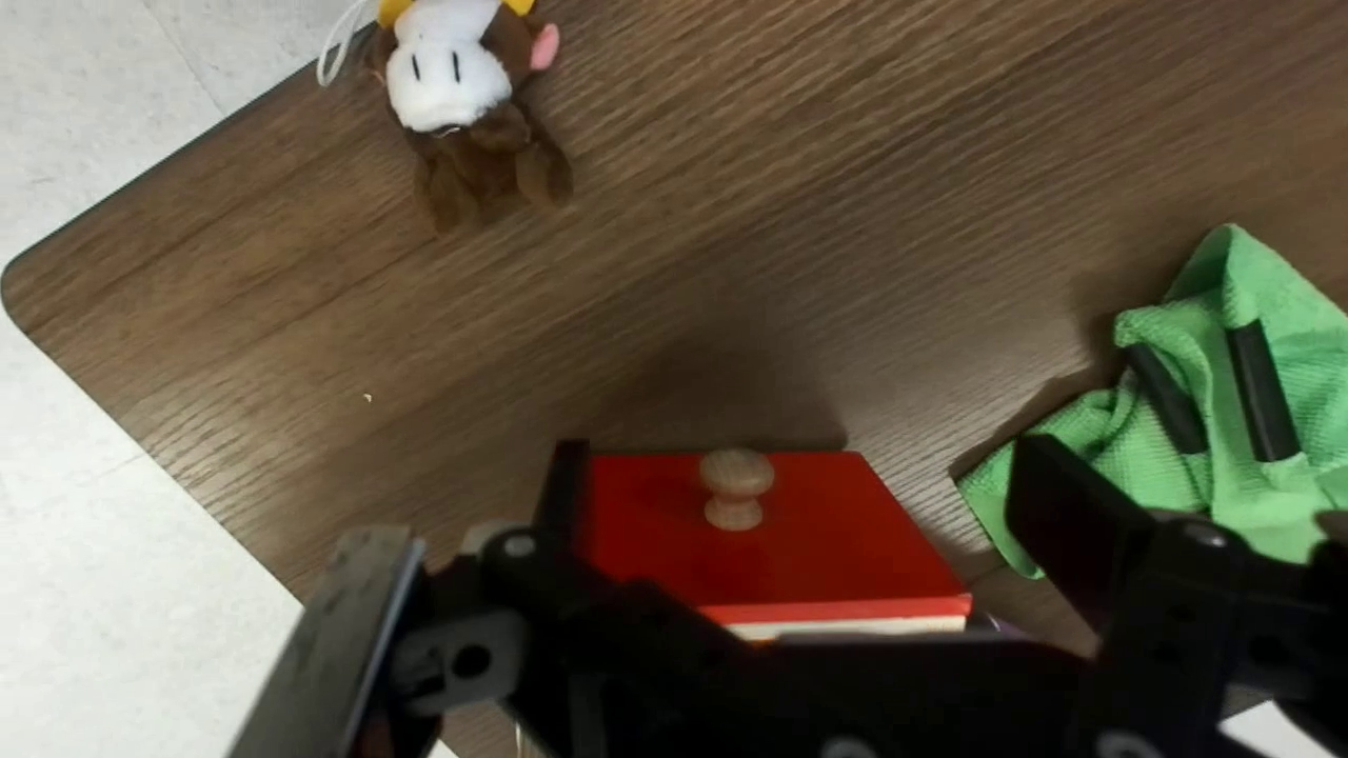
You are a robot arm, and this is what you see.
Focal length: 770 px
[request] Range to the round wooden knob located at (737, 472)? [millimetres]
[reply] 233 mm.
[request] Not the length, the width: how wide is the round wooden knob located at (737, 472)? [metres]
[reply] 0.019 m.
